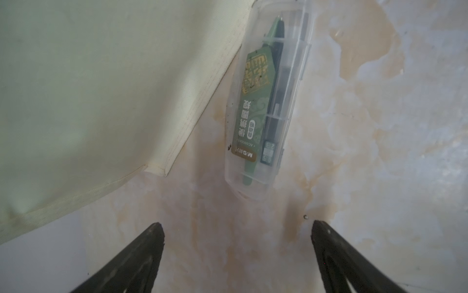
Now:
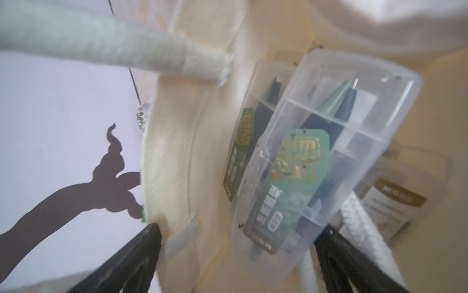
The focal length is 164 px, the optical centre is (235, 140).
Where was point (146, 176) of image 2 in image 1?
moved
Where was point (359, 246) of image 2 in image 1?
moved
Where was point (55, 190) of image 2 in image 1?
out of view
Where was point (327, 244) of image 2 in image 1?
on the gripper
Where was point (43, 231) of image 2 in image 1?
out of view
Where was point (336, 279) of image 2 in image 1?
on the gripper
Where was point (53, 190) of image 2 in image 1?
out of view
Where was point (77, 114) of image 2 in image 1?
out of view
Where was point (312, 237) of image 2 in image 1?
moved
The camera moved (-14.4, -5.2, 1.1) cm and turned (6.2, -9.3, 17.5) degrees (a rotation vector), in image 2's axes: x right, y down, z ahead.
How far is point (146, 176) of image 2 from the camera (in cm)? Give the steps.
Same point in image 1: it moved, so can't triangulate
Estimated depth ≈ 8.4 cm
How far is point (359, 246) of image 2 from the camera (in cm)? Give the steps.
Same point in image 1: it moved, so can't triangulate
Estimated depth ≈ 7.2 cm
